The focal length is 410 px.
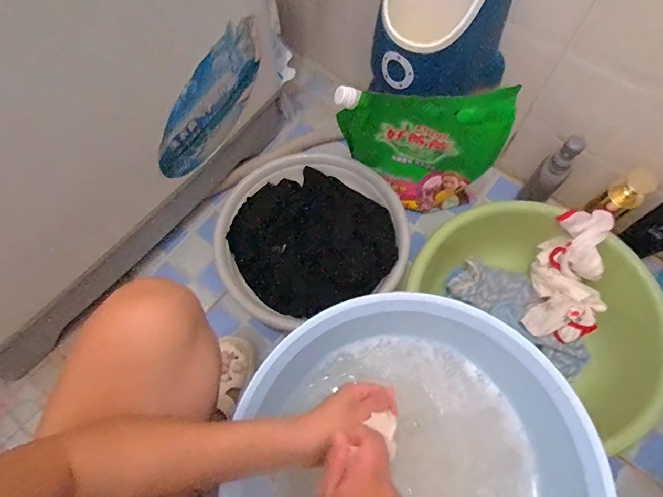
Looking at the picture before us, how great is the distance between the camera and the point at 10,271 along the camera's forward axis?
23.96 inches

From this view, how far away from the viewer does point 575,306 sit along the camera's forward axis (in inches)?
27.86

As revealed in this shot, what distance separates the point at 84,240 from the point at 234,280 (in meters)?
0.255

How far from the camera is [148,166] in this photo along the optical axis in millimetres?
671

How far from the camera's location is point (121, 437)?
0.342 metres

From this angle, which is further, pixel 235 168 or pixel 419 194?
pixel 235 168

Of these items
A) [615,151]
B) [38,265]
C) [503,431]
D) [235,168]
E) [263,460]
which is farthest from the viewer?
[235,168]

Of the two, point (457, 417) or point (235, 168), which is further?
point (235, 168)

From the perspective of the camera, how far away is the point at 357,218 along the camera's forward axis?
80.2 centimetres

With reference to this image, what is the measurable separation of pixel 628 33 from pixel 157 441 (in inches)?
30.66

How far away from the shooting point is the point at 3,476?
0.300 m

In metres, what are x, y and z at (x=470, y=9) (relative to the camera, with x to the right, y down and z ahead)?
(0.202, -0.348, 0.590)

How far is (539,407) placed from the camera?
525 mm

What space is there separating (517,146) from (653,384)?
494 mm

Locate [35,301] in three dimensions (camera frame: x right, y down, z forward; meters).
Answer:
(-0.490, 0.088, 0.670)

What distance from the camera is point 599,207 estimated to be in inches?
29.46

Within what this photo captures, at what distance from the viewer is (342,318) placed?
49.0 cm

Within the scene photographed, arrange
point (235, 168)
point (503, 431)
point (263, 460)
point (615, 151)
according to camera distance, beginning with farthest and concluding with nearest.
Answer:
1. point (235, 168)
2. point (615, 151)
3. point (503, 431)
4. point (263, 460)

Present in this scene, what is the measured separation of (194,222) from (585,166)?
0.835 meters

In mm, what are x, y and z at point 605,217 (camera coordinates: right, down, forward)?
(482, -54, 714)

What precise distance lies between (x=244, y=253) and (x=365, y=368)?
1.119 ft

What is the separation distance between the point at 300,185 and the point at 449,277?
13.86 inches

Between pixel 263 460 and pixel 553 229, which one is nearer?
pixel 263 460
